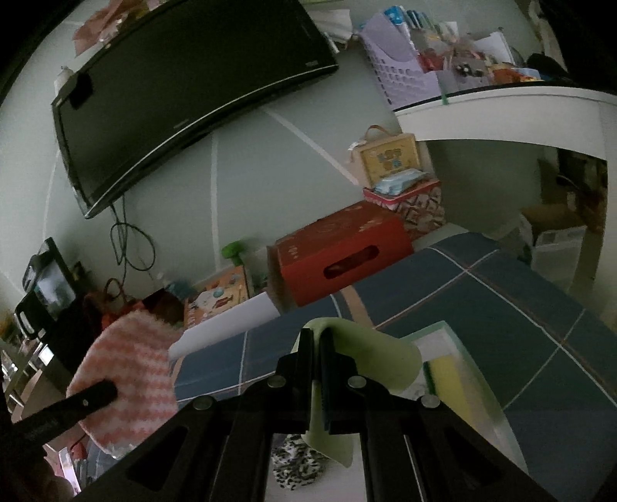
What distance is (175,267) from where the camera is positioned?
0.766m

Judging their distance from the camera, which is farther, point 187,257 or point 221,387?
point 187,257

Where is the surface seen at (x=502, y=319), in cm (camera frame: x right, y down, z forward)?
(25.8, 6.4, 24.0)

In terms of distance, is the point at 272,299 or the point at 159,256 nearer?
the point at 272,299

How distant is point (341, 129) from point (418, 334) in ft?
2.206

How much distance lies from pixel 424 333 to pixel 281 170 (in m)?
0.635

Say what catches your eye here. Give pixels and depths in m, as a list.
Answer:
- pale green cloth [370,355]: 0.147 m
- yellow sponge [445,377]: 0.170 m
- white tray [478,390]: 0.186 m

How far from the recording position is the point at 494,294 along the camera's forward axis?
0.278 metres

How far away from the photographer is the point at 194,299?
66.4 centimetres

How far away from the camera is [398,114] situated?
60.8cm

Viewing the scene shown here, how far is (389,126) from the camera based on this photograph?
683 mm

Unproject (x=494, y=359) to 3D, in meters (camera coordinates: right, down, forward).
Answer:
(0.219, 0.104, 0.207)

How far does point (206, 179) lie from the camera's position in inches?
26.41

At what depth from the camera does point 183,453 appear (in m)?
0.043

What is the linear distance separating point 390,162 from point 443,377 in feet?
2.125

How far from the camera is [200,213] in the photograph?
2.339ft

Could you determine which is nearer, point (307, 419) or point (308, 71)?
point (307, 419)

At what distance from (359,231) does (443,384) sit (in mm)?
453
